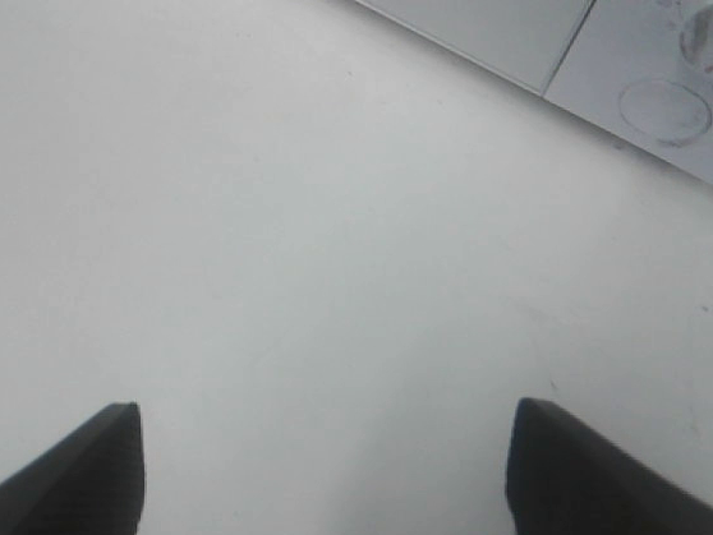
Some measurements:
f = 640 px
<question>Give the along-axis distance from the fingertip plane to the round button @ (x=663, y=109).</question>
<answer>16.5 cm.</answer>
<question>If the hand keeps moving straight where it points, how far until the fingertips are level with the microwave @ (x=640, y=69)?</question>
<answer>16.0 cm.</answer>
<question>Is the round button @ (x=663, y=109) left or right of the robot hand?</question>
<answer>Right.</answer>
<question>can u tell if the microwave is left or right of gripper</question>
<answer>Right.</answer>
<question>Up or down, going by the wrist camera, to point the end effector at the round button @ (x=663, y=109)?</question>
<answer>Up.</answer>
